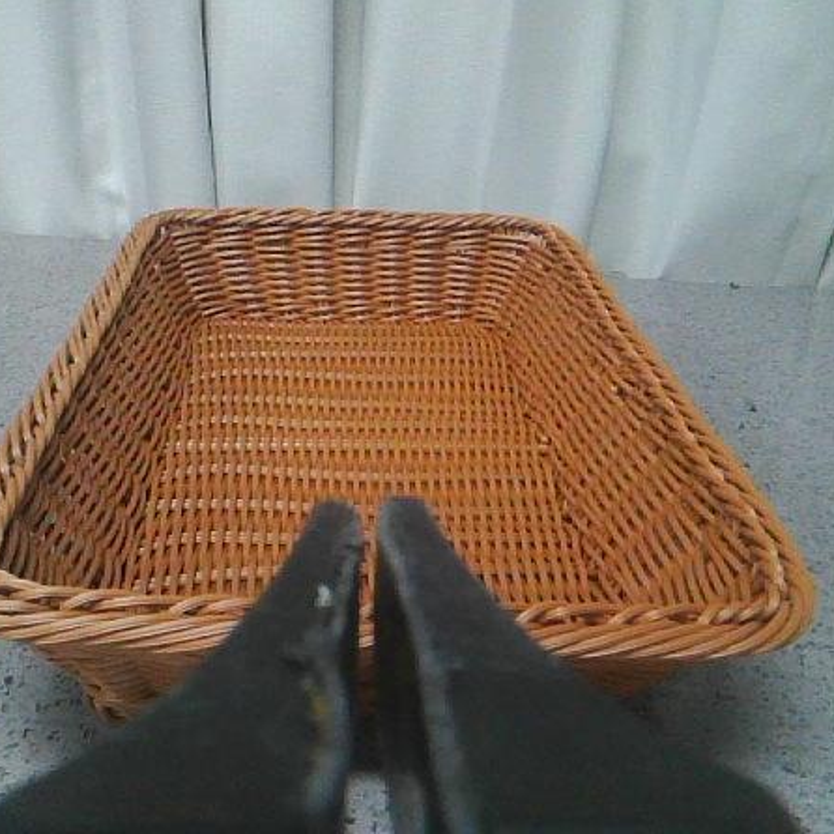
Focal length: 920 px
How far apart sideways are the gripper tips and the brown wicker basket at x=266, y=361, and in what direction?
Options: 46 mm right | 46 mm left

46 mm left

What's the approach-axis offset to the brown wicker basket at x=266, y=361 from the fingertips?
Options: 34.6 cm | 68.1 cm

34.6 cm

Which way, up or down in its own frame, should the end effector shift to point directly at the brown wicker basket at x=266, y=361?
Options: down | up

down

